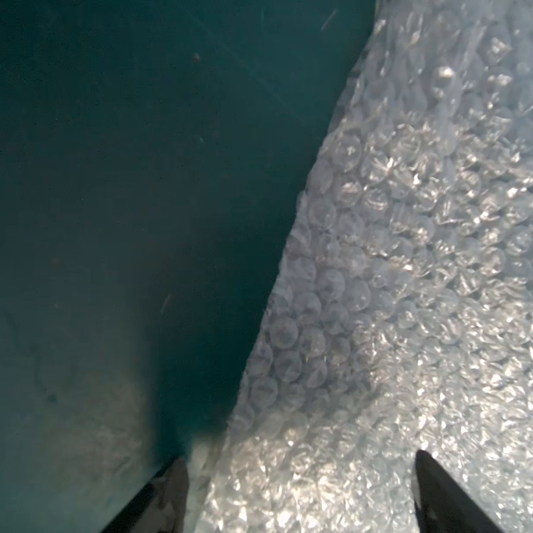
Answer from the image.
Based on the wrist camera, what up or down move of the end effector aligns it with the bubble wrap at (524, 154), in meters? up 0.077
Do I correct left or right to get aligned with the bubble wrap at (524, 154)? right
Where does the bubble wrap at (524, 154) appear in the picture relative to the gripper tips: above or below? above
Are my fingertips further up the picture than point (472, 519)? yes
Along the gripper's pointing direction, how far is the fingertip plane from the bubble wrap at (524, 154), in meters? 0.039
